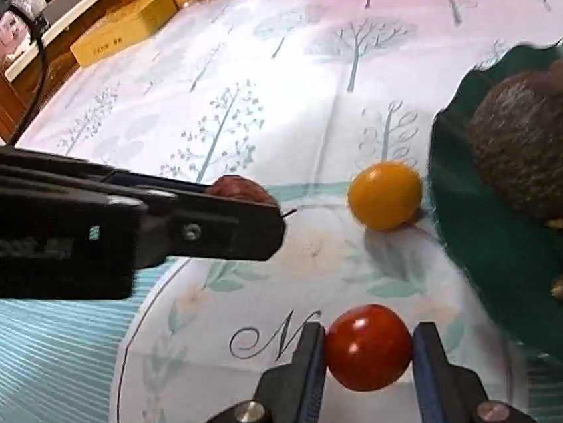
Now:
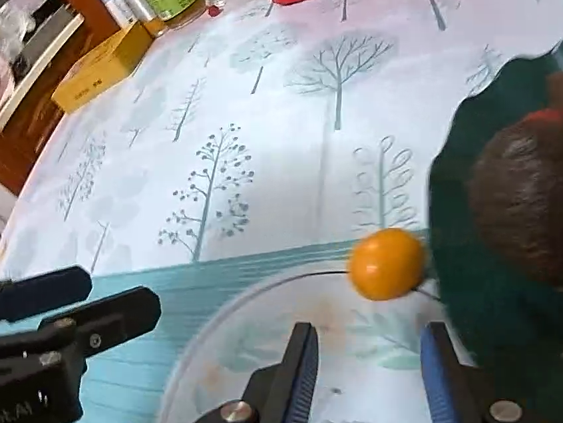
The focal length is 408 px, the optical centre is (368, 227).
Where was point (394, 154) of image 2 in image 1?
[401, 114]
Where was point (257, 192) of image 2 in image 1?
[265, 136]
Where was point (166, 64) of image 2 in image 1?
[190, 30]
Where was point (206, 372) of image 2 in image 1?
[186, 291]
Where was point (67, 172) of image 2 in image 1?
[74, 116]
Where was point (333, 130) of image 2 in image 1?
[345, 92]
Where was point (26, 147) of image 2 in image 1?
[30, 101]
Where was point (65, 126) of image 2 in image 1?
[78, 77]
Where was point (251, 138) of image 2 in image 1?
[265, 93]
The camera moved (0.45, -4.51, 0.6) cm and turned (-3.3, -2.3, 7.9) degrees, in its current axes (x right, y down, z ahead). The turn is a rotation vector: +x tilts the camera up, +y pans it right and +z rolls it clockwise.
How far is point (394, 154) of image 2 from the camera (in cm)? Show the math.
In image 1: (401, 114)
Lens distortion: small
With the camera's turn undone = (401, 114) rotated by (3.3, 2.3, -7.9) degrees = (400, 83)
Parallax in y = 83 - 154 = -71 px
Pixels from centre = 83 - 227 = -144 px
Depth = (focal length * move down - pixels from centre * move ahead) / parallax = (408 * (-4.51) - (-144) * 0.6) / (-71) = (-1840.08 - (-86.4)) / (-71) = -1753.68 / (-71) = 24.7 cm
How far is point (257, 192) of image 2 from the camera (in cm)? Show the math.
In image 1: (265, 136)
Lens distortion: small
With the camera's turn undone = (265, 136) rotated by (3.3, 2.3, -7.9) degrees = (268, 126)
Parallax in y = 126 - 192 = -66 px
Pixels from centre = 126 - 227 = -101 px
Depth = (focal length * move down - pixels from centre * move ahead) / parallax = (408 * (-4.51) - (-101) * 0.6) / (-66) = (-1840.08 - (-60.6)) / (-66) = -1779.48 / (-66) = 27.0 cm
